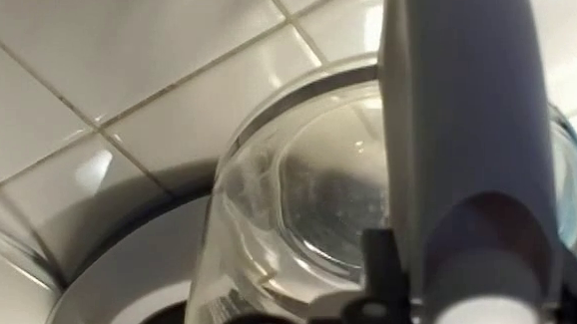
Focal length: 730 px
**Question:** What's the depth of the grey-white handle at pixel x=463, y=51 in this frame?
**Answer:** About 15.2 cm from the camera.

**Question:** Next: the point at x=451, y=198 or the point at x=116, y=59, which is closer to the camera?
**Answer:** It looks like the point at x=451, y=198 is nearer.

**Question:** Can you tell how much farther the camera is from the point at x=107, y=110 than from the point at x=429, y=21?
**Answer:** That's about 19.1 cm.

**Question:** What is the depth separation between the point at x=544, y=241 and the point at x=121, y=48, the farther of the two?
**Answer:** Depth difference is 18.6 cm.

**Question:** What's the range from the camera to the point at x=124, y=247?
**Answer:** Its depth is about 36.2 cm.

